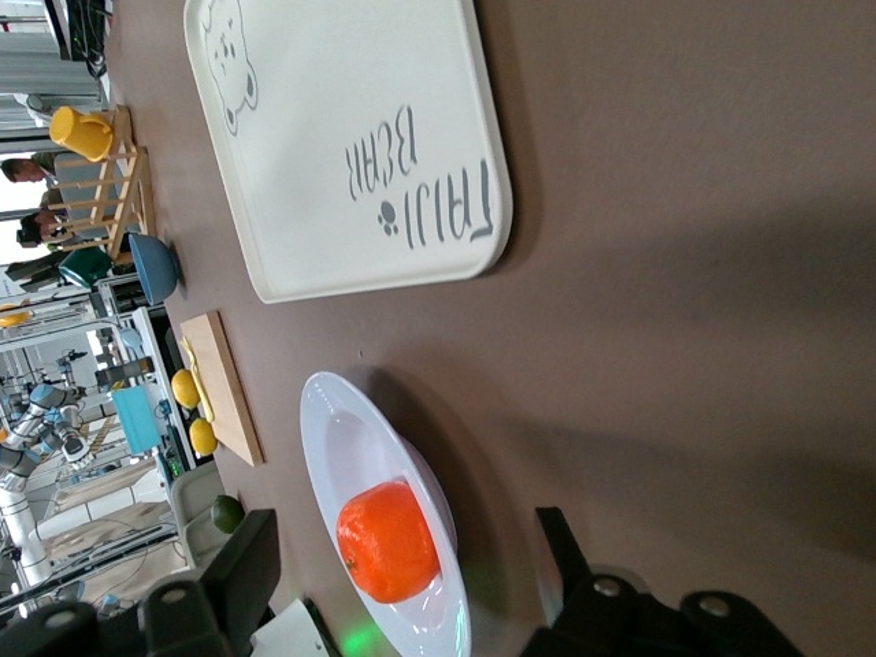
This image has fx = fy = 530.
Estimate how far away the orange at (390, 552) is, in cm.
32.7
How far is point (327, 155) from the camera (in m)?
0.334
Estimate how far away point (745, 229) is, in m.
0.145
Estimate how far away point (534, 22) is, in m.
0.184
